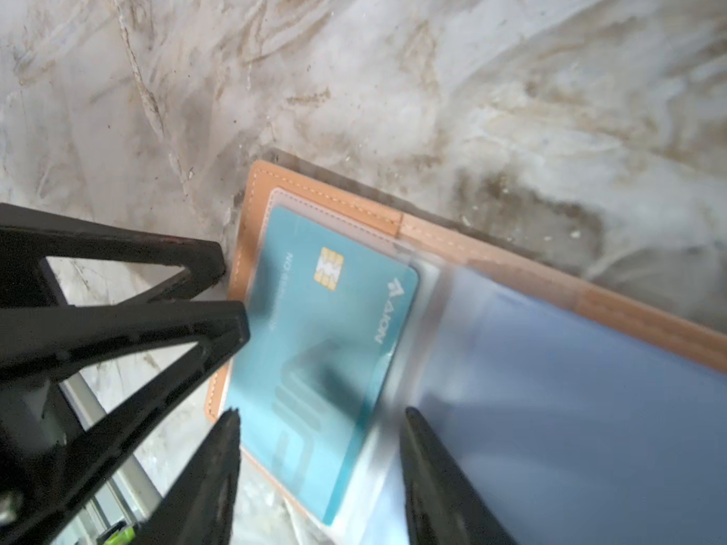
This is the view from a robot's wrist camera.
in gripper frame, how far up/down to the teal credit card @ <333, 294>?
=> Up by 2.1 cm
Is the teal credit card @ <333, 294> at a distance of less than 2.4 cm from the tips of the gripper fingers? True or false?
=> False
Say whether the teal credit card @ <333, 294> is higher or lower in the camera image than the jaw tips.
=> Higher
